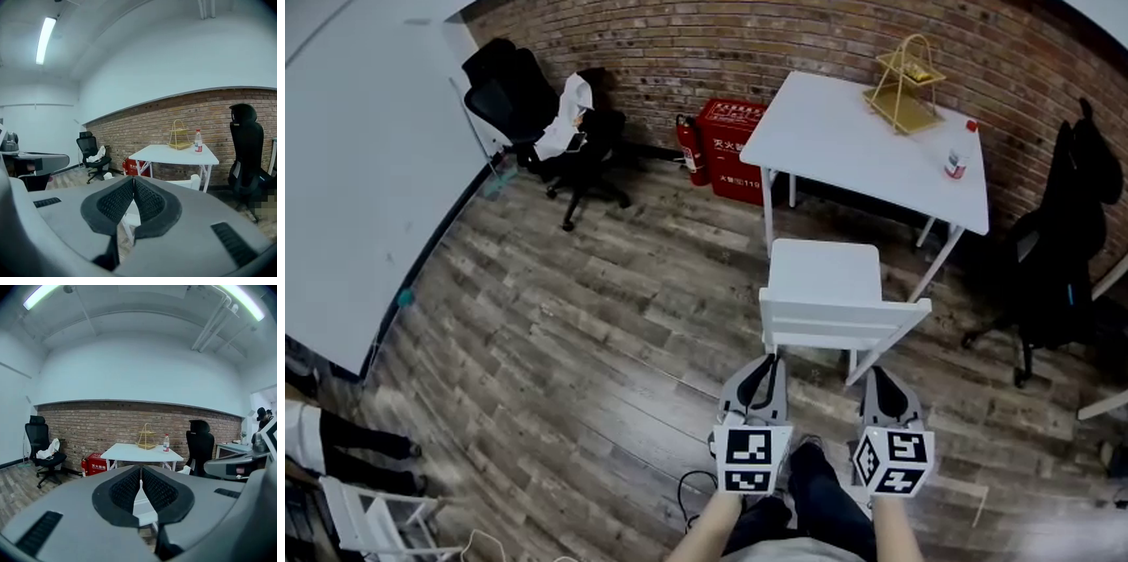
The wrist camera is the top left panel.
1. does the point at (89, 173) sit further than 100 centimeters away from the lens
Yes
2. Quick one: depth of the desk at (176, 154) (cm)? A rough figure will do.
~75 centimeters
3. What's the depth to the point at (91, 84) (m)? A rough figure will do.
~1.83 meters
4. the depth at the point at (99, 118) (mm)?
~1909 millimeters
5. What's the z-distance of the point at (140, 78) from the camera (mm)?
~1108 millimeters
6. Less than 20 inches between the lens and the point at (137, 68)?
No
